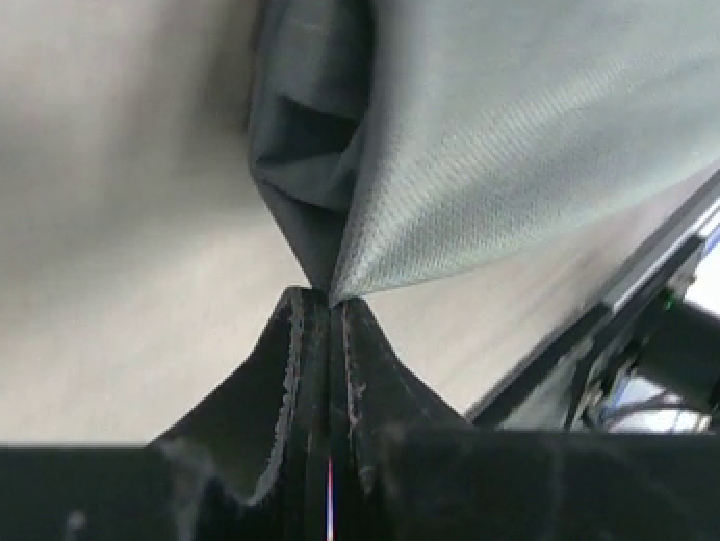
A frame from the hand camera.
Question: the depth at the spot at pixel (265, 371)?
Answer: Around 10.2 centimeters

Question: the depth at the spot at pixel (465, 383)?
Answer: Around 35.0 centimeters

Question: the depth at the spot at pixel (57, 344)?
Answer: Around 14.9 centimeters

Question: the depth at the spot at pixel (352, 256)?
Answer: Around 13.5 centimeters

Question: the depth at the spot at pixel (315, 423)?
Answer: Around 8.8 centimeters

